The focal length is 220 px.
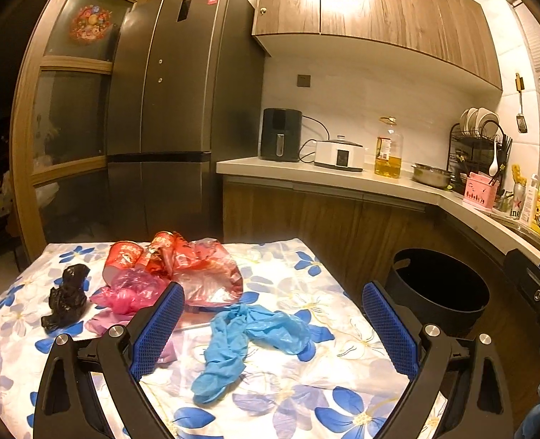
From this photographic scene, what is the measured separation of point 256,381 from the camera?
20.3cm

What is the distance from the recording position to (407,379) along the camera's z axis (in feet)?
0.634

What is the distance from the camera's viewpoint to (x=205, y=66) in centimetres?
70.5

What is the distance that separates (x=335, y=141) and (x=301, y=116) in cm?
27.5

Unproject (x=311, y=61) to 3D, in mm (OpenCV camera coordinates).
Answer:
(269, -1051, 1178)

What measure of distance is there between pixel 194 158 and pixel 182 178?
4.18 inches

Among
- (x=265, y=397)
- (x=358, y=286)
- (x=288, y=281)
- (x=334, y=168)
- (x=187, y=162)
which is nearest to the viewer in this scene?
(x=265, y=397)

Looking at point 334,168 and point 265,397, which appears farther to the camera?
point 334,168

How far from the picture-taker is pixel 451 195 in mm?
798

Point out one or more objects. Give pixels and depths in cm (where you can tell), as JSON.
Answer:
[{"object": "blue-flowered cloth", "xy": [311, 277], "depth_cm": 45.0}, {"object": "crumpled black bag", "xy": [65, 298]}, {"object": "tall fridge", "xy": [167, 116], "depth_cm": 81.0}, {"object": "pink bag", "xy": [131, 293], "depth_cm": 23.6}, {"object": "blue plastic bag", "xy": [246, 334], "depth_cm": 25.4}, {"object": "black bin", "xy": [439, 291], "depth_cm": 39.0}]

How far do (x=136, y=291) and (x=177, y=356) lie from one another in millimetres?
99

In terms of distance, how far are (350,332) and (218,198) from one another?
0.852m

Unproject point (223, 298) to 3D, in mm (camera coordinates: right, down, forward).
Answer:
(-65, 108, 287)

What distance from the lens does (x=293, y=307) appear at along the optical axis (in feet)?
1.148

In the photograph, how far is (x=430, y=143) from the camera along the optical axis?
3.683ft

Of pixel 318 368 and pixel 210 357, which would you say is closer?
pixel 210 357

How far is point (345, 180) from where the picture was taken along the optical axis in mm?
834

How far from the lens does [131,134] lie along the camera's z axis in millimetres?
892
